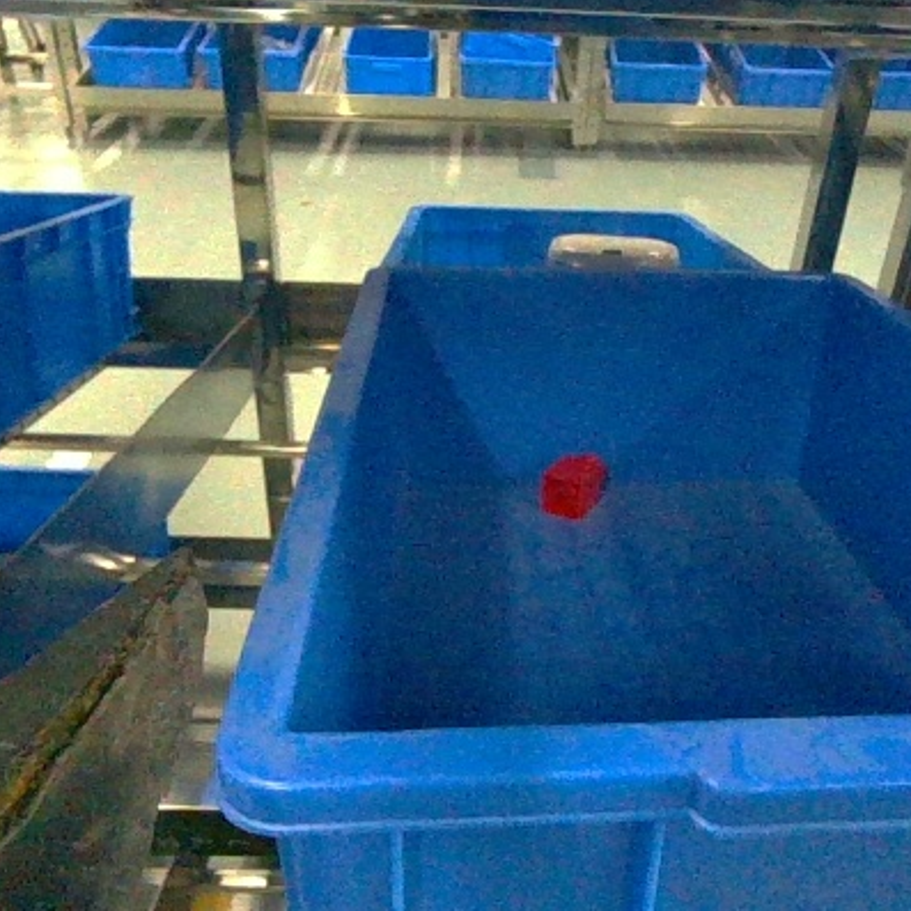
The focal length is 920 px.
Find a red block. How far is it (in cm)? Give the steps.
Location: (574, 483)
Edges: (573, 455), (573, 519)
Size in the image = 519 - 455 = 64 px
Real size ~ 5.0 cm
Depth = focal length * real size / size in the image = 920 * 5.0 / 64 = 71.9 cm
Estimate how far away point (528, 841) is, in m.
0.231
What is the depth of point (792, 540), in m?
0.652
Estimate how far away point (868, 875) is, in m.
0.242
